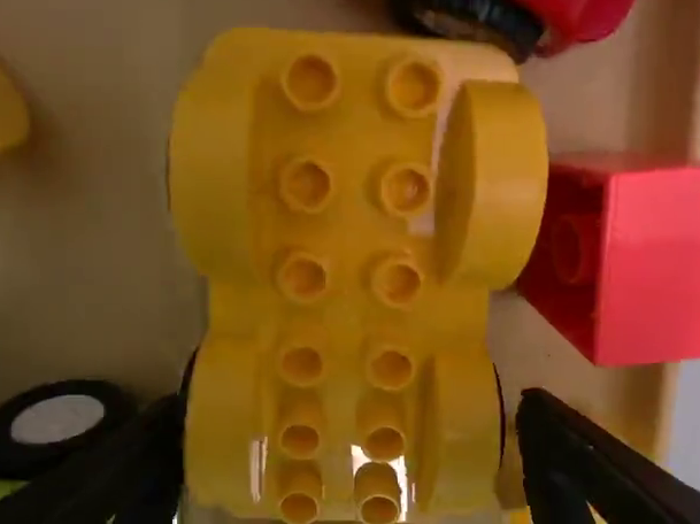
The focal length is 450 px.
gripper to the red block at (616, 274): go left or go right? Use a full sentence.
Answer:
Measured against the claw, the red block at (616, 274) lies right.
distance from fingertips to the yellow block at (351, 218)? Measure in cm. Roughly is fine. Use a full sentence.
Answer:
The distance from the fingertips to the yellow block at (351, 218) is 5 centimeters.
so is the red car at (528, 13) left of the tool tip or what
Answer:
No.
